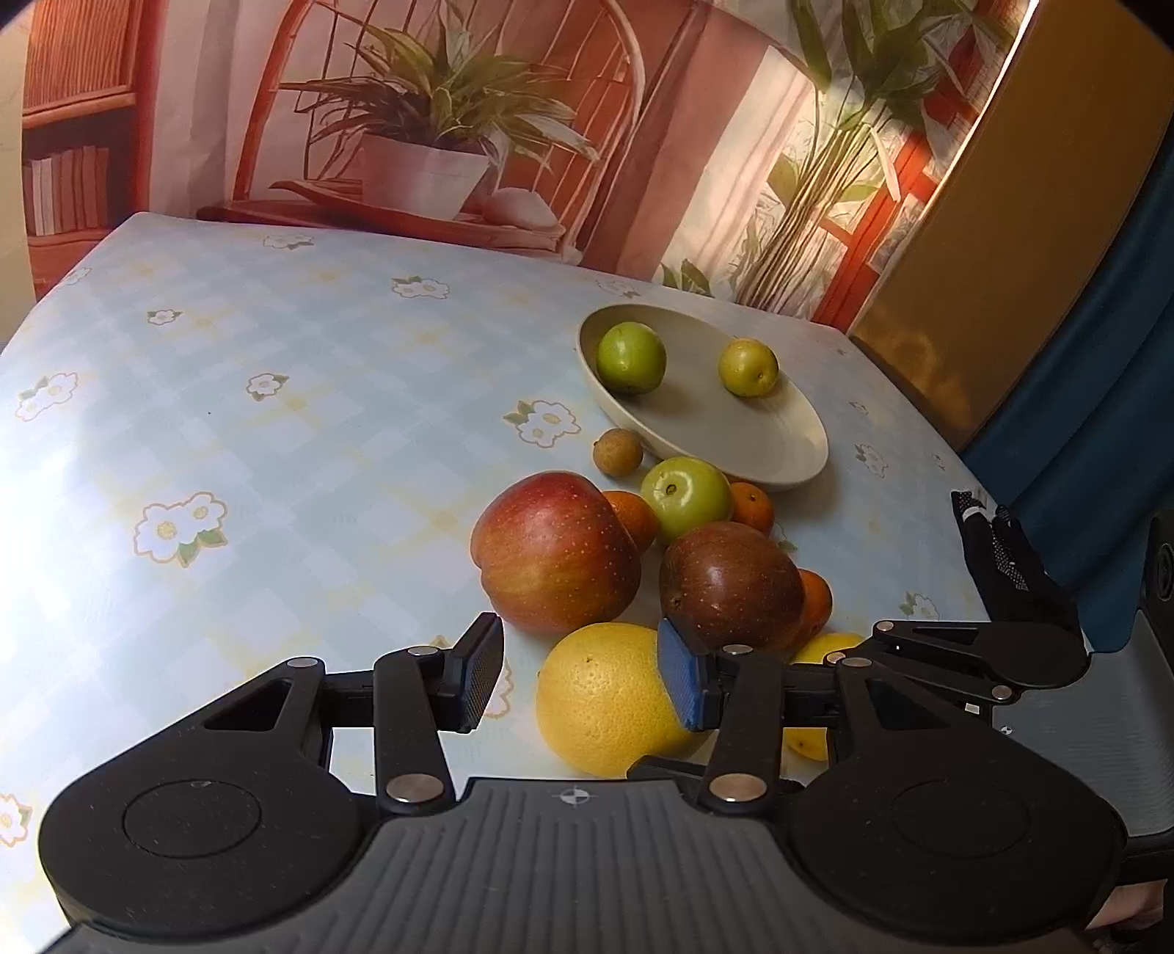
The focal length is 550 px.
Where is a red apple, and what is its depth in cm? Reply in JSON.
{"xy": [554, 553], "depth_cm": 19.8}
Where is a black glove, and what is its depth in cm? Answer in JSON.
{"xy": [1004, 551], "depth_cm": 39.9}
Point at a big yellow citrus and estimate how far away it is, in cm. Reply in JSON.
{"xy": [601, 697], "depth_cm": 16.7}
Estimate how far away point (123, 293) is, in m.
0.277
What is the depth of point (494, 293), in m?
0.420
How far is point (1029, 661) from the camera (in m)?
0.141
